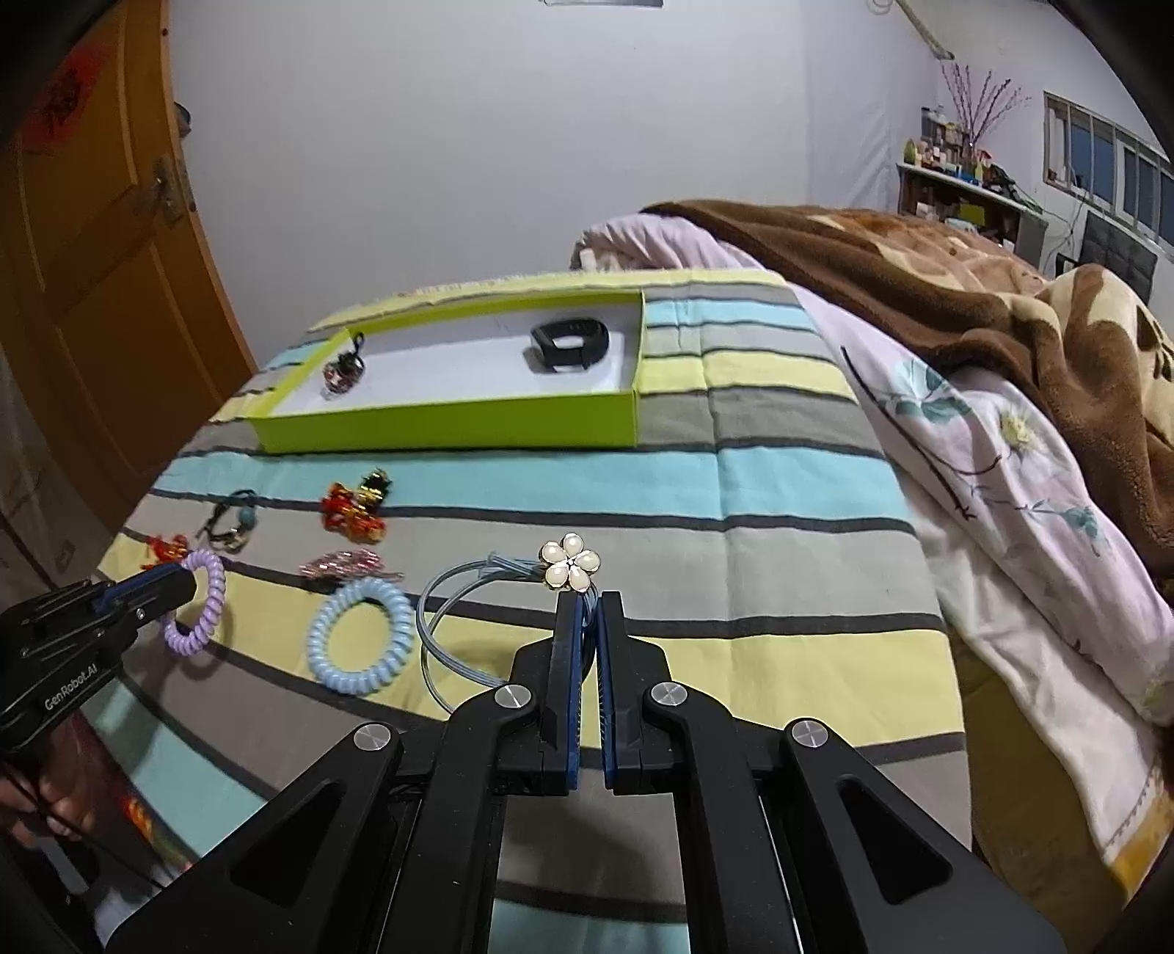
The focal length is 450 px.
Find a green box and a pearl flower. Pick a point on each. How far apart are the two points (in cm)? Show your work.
Green box: at (601, 419), depth ≈ 22.4 cm
Pearl flower: at (572, 564), depth ≈ 13.1 cm
Difference in the image plane ≈ 5.9 cm
Depth difference = 22.4 - 13.1 = 9.3 cm
Total distance = √(difference in the image plane² + depth difference²) = √(5.9² + 9.3²) = 11.0 cm
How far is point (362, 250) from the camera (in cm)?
108.9
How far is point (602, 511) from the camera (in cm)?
20.7
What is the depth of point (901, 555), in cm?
16.2
